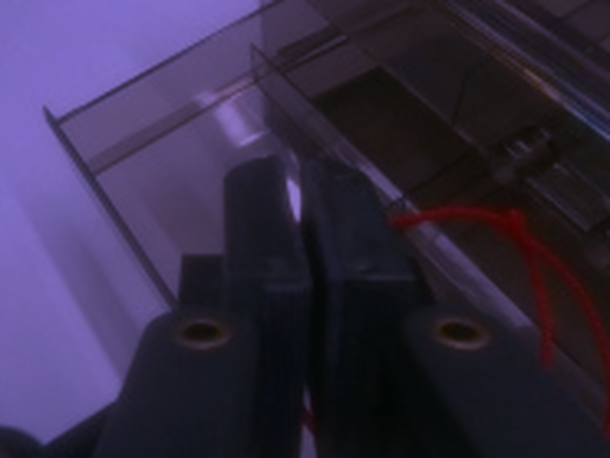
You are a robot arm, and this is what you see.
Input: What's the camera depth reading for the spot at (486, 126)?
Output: Estimated at 16.8 centimeters.
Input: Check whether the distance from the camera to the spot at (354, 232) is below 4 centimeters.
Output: No
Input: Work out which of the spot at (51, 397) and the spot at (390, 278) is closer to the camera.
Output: Looks like the spot at (390, 278).
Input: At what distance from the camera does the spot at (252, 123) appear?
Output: It's roughly 26.9 centimeters from the lens.
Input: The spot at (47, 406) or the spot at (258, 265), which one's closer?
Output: The nearer one is the spot at (258, 265).
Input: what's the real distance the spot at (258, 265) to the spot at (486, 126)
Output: Somewhere around 10.3 centimeters.
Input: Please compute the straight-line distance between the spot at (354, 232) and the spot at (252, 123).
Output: That's roughly 19.0 centimeters.
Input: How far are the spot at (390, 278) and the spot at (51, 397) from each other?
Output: Around 16.6 centimeters, point to point.
